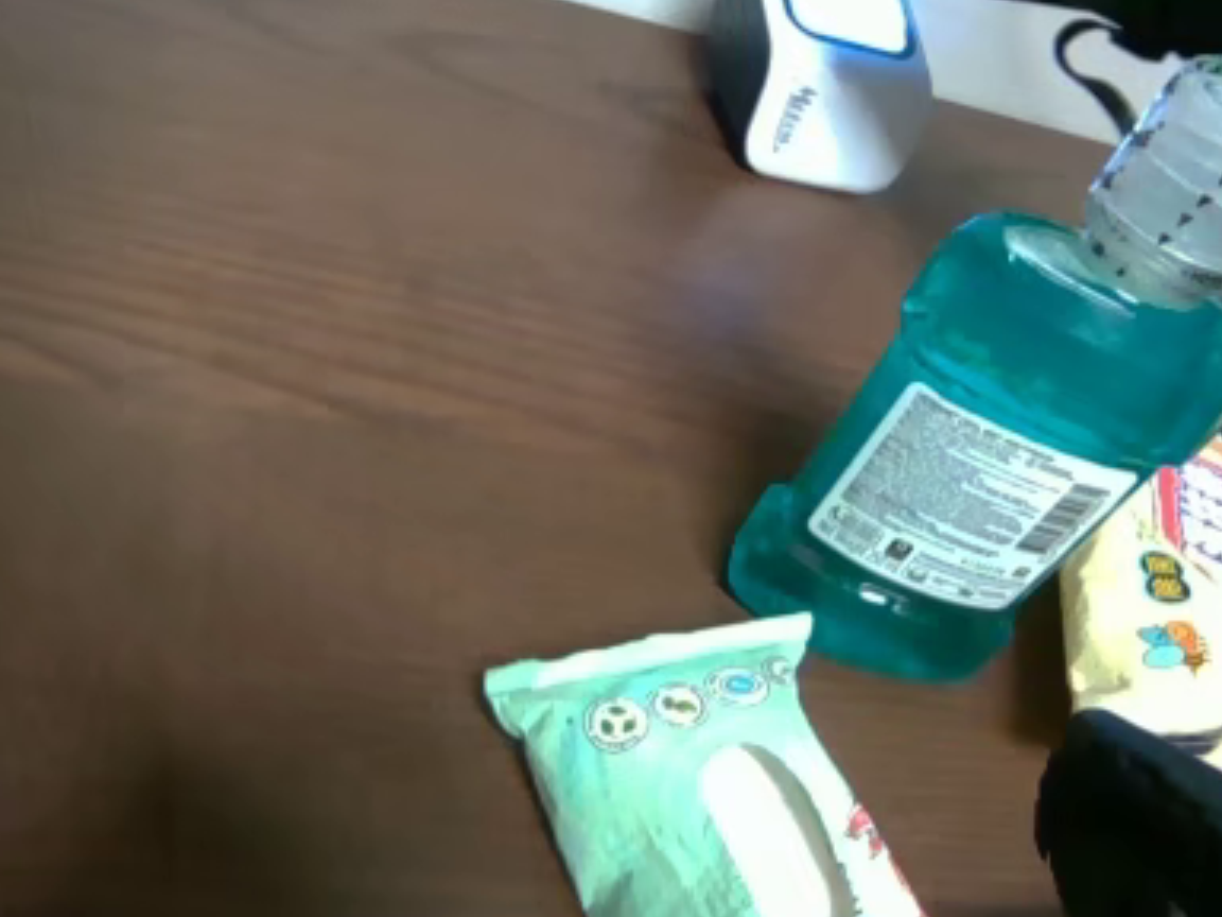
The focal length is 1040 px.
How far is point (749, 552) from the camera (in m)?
0.295
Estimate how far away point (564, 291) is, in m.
0.383
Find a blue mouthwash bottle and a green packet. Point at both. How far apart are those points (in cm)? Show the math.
Blue mouthwash bottle: at (1064, 370), depth ≈ 22.2 cm
Green packet: at (733, 870), depth ≈ 20.4 cm
Offset in the image plane ≈ 12.4 cm
Depth offset = 22.2 - 20.4 = 1.8 cm
Straight-line distance = sqrt(offset in the image plane^2 + depth offset^2) = sqrt(12.4^2 + 1.8^2) = 12.5 cm
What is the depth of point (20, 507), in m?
0.254
